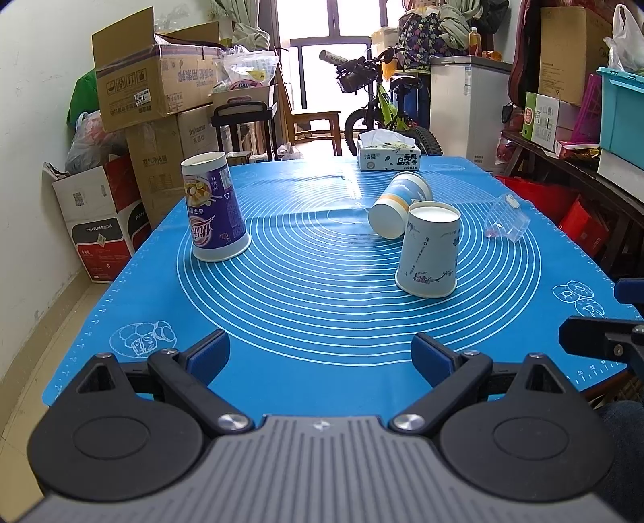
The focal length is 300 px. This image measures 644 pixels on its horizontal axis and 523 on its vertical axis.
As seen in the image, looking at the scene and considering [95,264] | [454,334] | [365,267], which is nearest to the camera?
[454,334]

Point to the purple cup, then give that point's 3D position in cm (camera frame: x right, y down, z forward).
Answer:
[215,213], at (-12.7, -5.7, 33.5)

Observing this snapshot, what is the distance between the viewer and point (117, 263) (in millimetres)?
1018

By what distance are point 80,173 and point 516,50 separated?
1.912 m

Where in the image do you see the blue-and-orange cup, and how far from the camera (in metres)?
(398,205), 0.357 metres

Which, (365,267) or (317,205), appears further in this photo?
(317,205)

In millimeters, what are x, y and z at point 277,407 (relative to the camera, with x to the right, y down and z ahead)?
(-34, 106, 199)

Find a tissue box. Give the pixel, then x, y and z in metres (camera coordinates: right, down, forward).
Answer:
(388, 155), at (0.139, -0.227, 0.601)

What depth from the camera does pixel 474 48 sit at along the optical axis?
113.2cm

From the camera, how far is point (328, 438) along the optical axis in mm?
54

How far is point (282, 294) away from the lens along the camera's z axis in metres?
0.306

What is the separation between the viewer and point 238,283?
0.323 metres

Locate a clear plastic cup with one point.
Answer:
(505, 219)

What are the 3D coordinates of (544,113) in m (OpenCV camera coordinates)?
(0.858, -0.576, 0.822)

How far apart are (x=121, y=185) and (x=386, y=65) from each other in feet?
7.157

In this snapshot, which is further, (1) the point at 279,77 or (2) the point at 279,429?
(1) the point at 279,77

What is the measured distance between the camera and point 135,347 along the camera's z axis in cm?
24.3

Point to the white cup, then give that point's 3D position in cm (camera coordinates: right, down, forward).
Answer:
(428, 249), at (9.6, -1.1, 26.3)

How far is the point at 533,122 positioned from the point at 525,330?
1147mm

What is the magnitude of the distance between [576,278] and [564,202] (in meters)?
0.947

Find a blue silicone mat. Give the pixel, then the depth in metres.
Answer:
(322, 322), 0.270 metres

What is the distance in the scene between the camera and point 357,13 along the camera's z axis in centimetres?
232.1

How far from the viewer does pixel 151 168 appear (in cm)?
87.9
